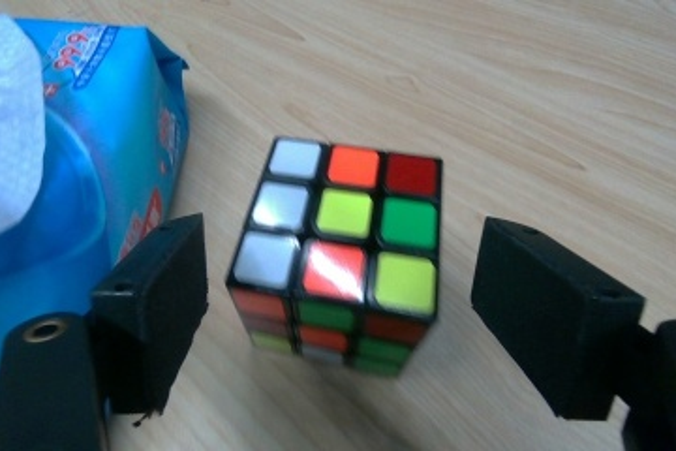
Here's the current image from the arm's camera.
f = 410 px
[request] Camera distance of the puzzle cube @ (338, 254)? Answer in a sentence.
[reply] It's roughly 11.0cm from the lens.
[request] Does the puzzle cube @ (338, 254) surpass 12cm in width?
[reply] No
